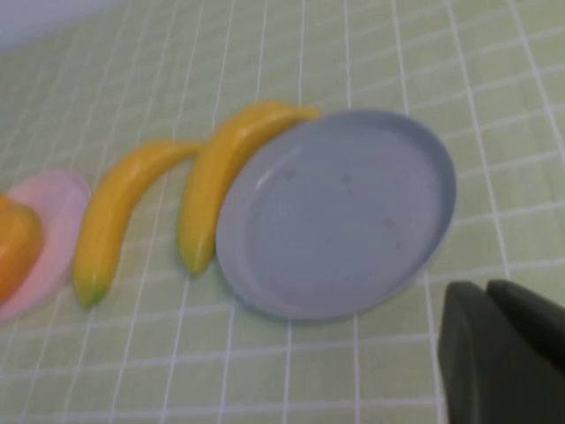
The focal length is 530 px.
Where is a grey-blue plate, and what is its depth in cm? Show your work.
Pixel: (338, 211)
Edges: (218, 258), (455, 172)
Size in the image = √((455 − 218)² + (258 − 172)²) = 252 px
Actual size ≈ 18.7 cm
Depth = focal length × actual size / size in the image = 530 × 18.7 / 252 = 39.3 cm
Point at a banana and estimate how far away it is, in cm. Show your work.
Pixel: (221, 159)
Edges: (177, 243), (282, 102)
Size in the image = √((282 − 177)² + (243 − 102)²) = 176 px
Actual size ≈ 16.1 cm
Depth = focal length × actual size / size in the image = 530 × 16.1 / 176 = 48.5 cm
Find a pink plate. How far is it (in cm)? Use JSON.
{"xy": [57, 194], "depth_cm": 55.0}
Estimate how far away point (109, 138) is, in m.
0.60
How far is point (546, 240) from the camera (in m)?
0.33
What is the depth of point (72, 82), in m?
0.70
